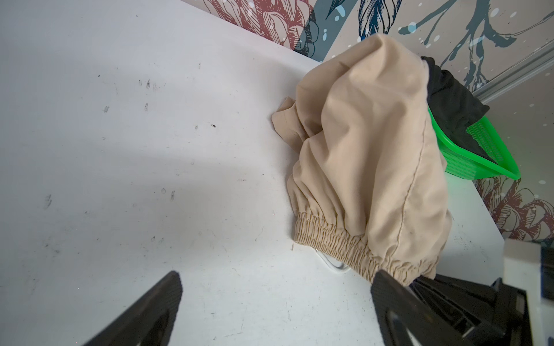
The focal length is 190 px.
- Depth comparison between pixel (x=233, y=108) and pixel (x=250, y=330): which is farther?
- pixel (x=233, y=108)
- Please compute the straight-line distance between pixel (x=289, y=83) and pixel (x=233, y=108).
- approximately 15.4 cm
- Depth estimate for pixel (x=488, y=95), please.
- approximately 63.7 cm
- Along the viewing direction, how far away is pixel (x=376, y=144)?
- approximately 20.9 cm
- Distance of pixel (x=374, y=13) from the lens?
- approximately 44.2 cm
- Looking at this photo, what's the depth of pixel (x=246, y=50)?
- approximately 39.1 cm
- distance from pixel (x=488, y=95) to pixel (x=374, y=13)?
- approximately 52.2 cm
